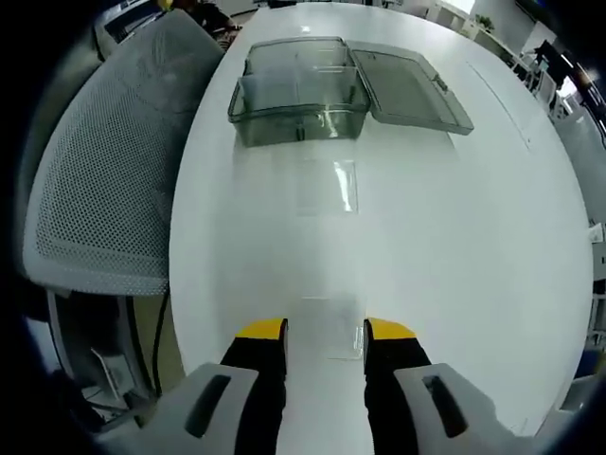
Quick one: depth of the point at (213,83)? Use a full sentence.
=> Seen from the camera, the point at (213,83) lies at a depth of 20.6 cm.
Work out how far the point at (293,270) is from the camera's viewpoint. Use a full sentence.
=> The distance between the camera and the point at (293,270) comes out to 14.8 cm.
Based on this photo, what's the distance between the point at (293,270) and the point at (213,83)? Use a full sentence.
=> The vector from the point at (293,270) to the point at (213,83) has a length of 29.0 cm.
